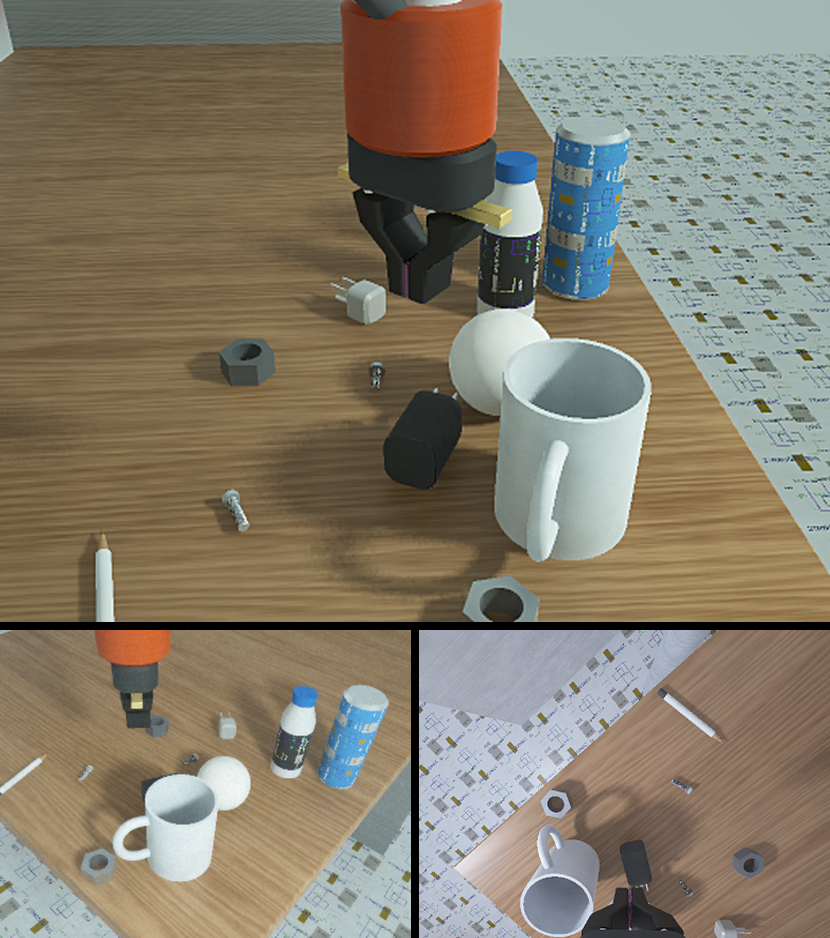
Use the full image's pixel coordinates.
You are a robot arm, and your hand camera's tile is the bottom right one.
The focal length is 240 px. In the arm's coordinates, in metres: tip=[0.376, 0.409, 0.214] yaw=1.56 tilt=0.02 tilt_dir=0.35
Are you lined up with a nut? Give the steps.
Nut: at (549, 804)
Where the gripper would land: (624, 838)
Error right in the image ≈ -0.095 m
Error up in the image ≈ 0.047 m
Image right, in the arm's axes = (cos(yaw), sin(yaw)) = (cos(1.56), sin(1.56)) = (0.011, 1.000)
Image up, in the arm's axes = (-sin(yaw), cos(yaw)) = (-1.000, 0.011)
Move = error right × image right + error up × image up = -0.095 × (0.011, 1.000) + 0.047 × (-1.000, 0.011) = (-0.048, -0.094) m
Goal = tip + move = (0.376, 0.409) + (-0.048, -0.094) = (0.328, 0.315) m
Distance to move = √((-0.048)² + (-0.094)²) = 0.106 m
Lined up (within 0.02 m)? 0.106 ≥ 0.02, so no
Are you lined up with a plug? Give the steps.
Plug: at (636, 864)
Where the gripper would land: (624, 838)
Error right in the image ≈ 0.013 m
Error up in the image ≈ -0.019 m
Image right, in the arm's axes = (cos(yaw), sin(yaw)) = (cos(1.56), sin(1.56)) = (0.011, 1.000)
Image up, in the arm's axes = (-sin(yaw), cos(yaw)) = (-1.000, 0.011)
Move = error right × image right + error up × image up = 0.013 × (0.011, 1.000) + (-0.019) × (-1.000, 0.011) = (0.019, 0.013) m
Goal = tip + move = (0.376, 0.409) + (0.019, 0.013) = (0.395, 0.422) m
Distance to move = √(0.019² + 0.013²) = 0.023 m
Lined up (within 0.02 m)? 0.023 ≥ 0.02, so no
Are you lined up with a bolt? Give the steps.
Bolt: at (681, 786)
Where the gripper would land: (624, 838)
Error right in the image ≈ 0.068 m
Error up in the image ≈ 0.071 m
Image right, in the arm's axes = (cos(yaw), sin(yaw)) = (cos(1.56), sin(1.56)) = (0.011, 1.000)
Image up, in the arm's axes = (-sin(yaw), cos(yaw)) = (-1.000, 0.011)
Move = error right × image right + error up × image up = 0.068 × (0.011, 1.000) + 0.071 × (-1.000, 0.011) = (-0.070, 0.069) m
Goal = tip + move = (0.376, 0.409) + (-0.070, 0.069) = (0.306, 0.478) m
Distance to move = √((-0.070)² + 0.069²) = 0.098 m
Lined up (within 0.02 m)? 0.098 ≥ 0.02, so no
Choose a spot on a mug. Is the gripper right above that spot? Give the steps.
Mug: at (557, 894)
Where the gripper would land: (624, 838)
Error right in the image ≈ -0.085 m
Error up in the image ≈ -0.068 m
Image right, in the arm's axes = (cos(yaw), sin(yaw)) = (cos(1.56), sin(1.56)) = (0.011, 1.000)
Image up, in the arm's axes = (-sin(yaw), cos(yaw)) = (-1.000, 0.011)
Move = error right × image right + error up × image up = -0.085 × (0.011, 1.000) + (-0.068) × (-1.000, 0.011) = (0.067, -0.086) m
Goal = tip + move = (0.376, 0.409) + (0.067, -0.086) = (0.443, 0.323) m
Distance to move = √(0.067² + (-0.086)²) = 0.109 m
Lined up (within 0.02 m)? 0.109 ≥ 0.02, so no
